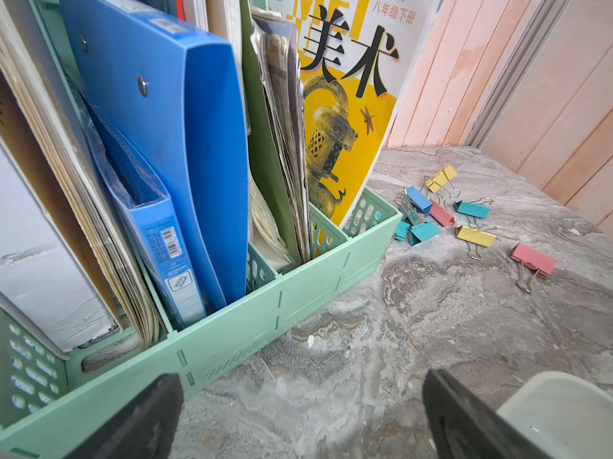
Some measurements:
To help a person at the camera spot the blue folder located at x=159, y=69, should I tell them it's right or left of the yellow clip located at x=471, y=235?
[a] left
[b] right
a
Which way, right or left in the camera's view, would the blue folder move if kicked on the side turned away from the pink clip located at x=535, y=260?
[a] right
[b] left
a
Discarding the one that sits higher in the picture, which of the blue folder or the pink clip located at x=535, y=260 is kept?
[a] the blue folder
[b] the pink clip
b
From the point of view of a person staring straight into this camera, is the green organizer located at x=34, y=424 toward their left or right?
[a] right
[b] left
a
